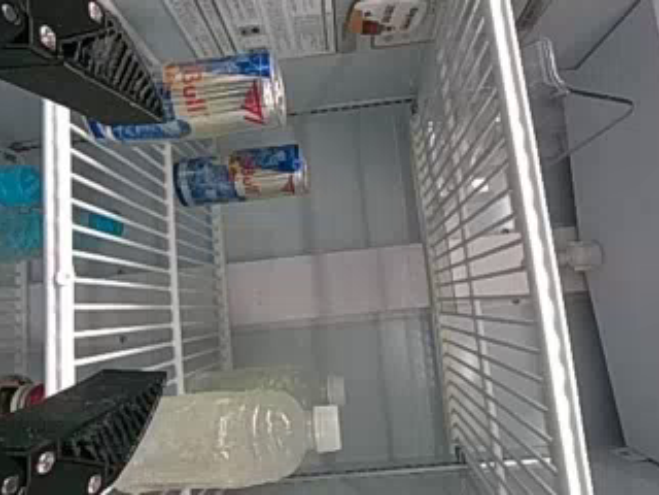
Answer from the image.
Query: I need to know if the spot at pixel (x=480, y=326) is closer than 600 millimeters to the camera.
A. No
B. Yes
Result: B
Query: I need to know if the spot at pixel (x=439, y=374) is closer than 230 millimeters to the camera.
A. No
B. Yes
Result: A
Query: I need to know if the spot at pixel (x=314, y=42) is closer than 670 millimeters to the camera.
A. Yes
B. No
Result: A
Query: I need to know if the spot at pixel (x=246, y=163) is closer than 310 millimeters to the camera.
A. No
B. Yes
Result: A
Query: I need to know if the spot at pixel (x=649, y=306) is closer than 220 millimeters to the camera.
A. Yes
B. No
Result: B
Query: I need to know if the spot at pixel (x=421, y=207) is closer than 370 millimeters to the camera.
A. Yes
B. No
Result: B
